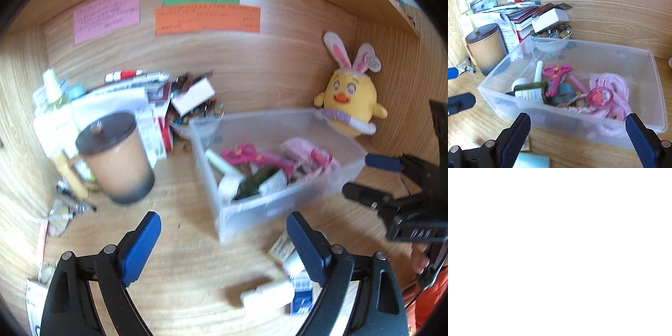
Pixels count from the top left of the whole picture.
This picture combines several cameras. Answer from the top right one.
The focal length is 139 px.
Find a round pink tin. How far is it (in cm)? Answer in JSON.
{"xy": [599, 96], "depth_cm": 18.6}
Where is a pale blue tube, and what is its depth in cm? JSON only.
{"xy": [532, 162], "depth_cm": 15.6}
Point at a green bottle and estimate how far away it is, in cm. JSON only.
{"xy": [529, 91], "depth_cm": 19.4}
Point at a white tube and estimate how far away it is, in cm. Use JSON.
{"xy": [538, 70], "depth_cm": 29.1}
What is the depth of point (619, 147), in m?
0.181
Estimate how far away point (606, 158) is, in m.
0.170
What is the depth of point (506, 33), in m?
0.313
